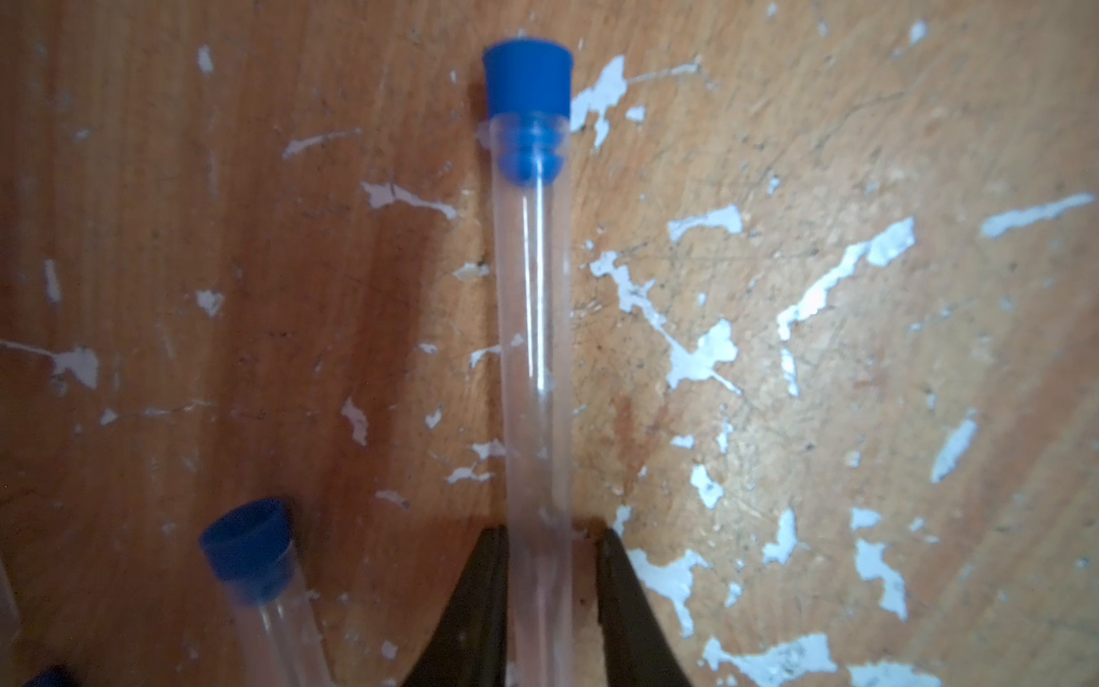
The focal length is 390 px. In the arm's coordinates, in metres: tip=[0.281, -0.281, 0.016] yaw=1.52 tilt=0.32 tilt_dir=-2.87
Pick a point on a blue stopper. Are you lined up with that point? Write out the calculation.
Blue stopper: pixel (246, 540)
Spot straight below the gripper: (557, 550)
Offset right in the image ≈ -0.069 m
Offset up in the image ≈ 0.007 m
Image right, in the arm's axes = (cos(yaw), sin(yaw)) = (cos(1.52), sin(1.52)) = (0.051, 0.999)
Image up, in the arm's axes = (-sin(yaw), cos(yaw)) = (-0.999, 0.051)
Move = offset right · image right + offset up · image up = -0.069 · (0.051, 0.999) + 0.007 · (-0.999, 0.051) = (-0.011, -0.069) m
New position = tip + move = (0.281, -0.281) + (-0.011, -0.069) = (0.270, -0.350) m
Distance to move = √((-0.011)² + (-0.069)²) = 0.070 m
Lined up (within 0.02 m)? 0.070 ≥ 0.02, so no
